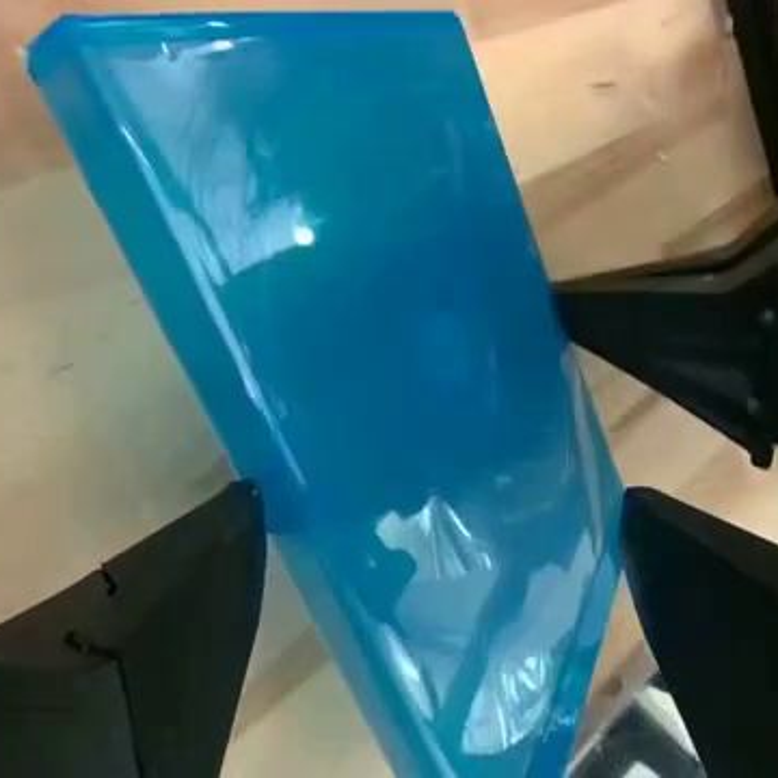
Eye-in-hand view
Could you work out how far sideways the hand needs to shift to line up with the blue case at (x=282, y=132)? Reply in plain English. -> Seen from the wrist camera, the blue case is offset from the fingertips by 2.9 cm to the left.
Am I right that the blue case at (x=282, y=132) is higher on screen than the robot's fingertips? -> Yes.
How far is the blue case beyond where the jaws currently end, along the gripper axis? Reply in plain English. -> The along-axis distance from the fingertips to the blue case works out to 3.2 cm.
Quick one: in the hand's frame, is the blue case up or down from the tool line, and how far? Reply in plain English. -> Relative to where the jaws point in the wrist view, the blue case is 5.7 cm up.
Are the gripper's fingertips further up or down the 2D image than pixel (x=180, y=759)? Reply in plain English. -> In the 2D image, the gripper's fingertips appear further up.
